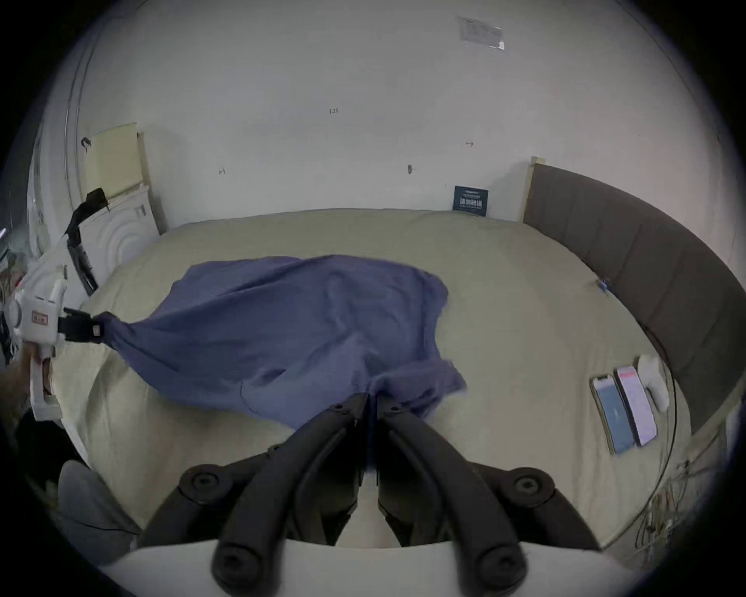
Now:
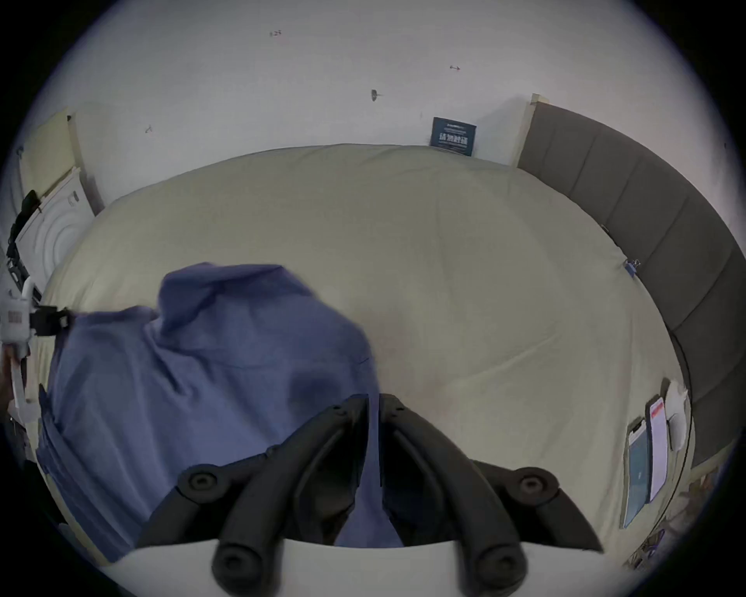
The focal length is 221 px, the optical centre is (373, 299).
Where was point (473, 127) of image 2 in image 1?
[486, 191]
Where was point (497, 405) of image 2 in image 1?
[484, 343]
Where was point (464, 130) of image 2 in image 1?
[478, 195]
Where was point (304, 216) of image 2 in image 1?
[375, 259]
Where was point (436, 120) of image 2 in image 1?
[457, 188]
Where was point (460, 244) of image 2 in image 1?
[466, 276]
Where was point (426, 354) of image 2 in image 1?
[446, 320]
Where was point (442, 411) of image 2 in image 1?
[455, 342]
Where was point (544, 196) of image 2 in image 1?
[537, 243]
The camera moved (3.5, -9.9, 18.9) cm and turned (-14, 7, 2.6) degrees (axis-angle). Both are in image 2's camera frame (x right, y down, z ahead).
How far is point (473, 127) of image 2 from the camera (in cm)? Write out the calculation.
In image 1: (486, 191)
Lens distortion: too large to triangulate
Depth ≈ 61.7 cm
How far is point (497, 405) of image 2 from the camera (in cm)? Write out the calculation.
In image 1: (484, 343)
Lens distortion: too large to triangulate
Depth ≈ 14.1 cm
